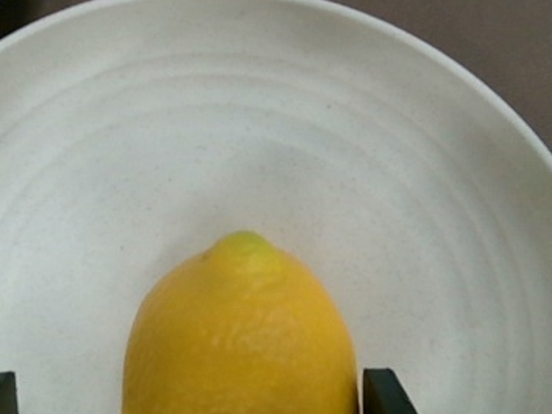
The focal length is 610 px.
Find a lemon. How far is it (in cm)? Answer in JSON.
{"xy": [242, 386], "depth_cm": 13.4}
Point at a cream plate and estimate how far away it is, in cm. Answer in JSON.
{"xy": [476, 191], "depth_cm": 16.6}
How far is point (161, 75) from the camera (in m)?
0.170
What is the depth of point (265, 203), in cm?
18.0
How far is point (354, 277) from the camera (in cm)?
18.1
